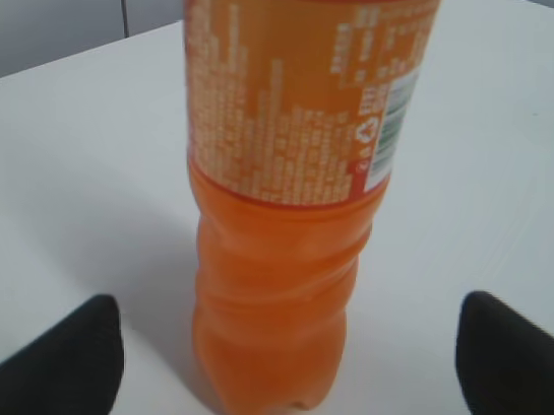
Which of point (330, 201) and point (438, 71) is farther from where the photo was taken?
point (438, 71)

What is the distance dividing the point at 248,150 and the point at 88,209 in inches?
7.26

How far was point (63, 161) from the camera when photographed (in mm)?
298

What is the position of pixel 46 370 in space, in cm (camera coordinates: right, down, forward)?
(-3.9, 2.8, 8.7)

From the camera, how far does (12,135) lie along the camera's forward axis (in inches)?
12.30

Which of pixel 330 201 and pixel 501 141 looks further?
pixel 501 141

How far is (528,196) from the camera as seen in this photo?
0.311m

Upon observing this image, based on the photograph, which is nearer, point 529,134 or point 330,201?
point 330,201

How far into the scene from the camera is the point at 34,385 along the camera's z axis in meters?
0.084

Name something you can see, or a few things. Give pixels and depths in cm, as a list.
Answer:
- bottle [289,210]: 12.1 cm

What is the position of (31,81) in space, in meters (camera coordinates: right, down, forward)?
(-0.178, -0.091, 0.361)

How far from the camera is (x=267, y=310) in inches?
6.07

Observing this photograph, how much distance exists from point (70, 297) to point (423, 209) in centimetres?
19.5

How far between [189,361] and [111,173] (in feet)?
0.433

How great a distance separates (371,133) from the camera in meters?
0.112

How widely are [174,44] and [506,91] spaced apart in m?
0.283

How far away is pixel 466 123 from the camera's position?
37.0cm

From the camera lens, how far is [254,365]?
6.83 inches
